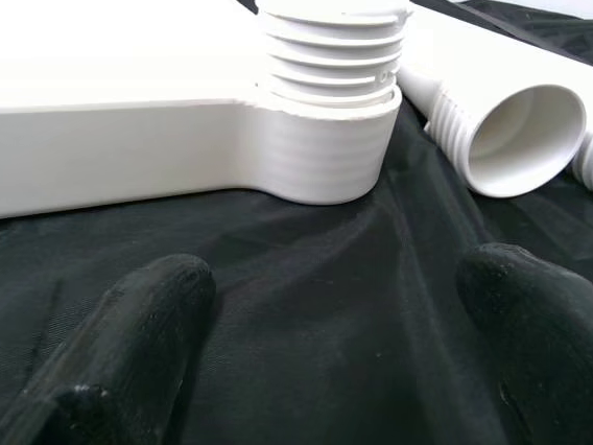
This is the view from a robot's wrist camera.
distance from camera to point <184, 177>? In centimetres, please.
14.6
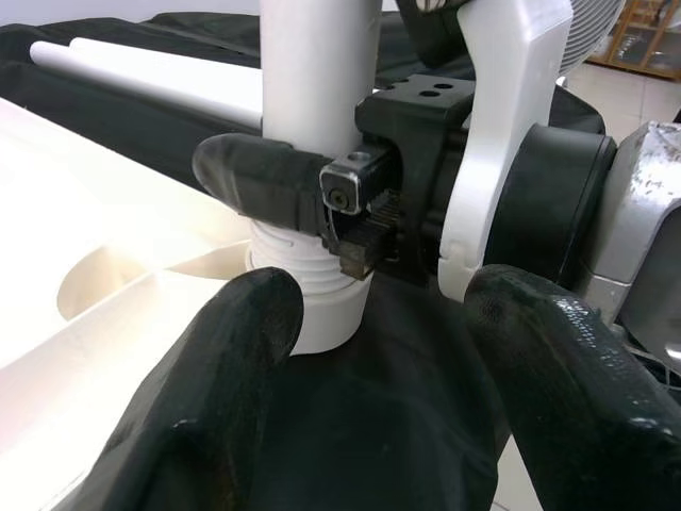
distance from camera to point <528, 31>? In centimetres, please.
9.1
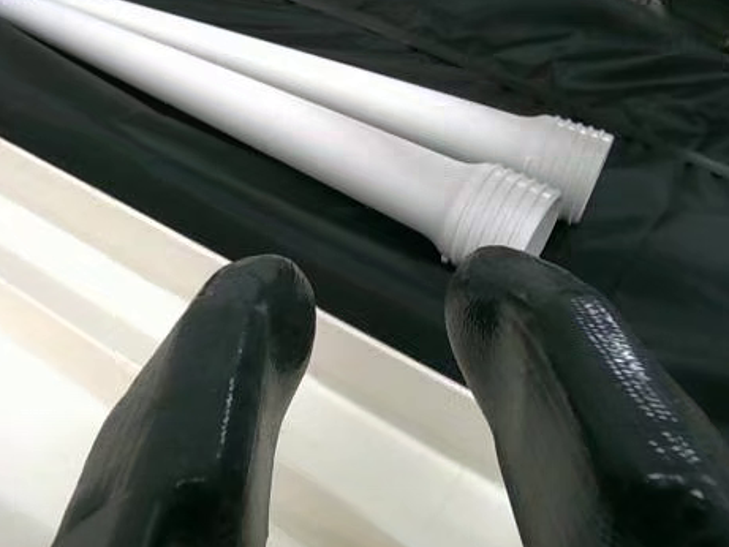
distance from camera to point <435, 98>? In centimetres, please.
26.3
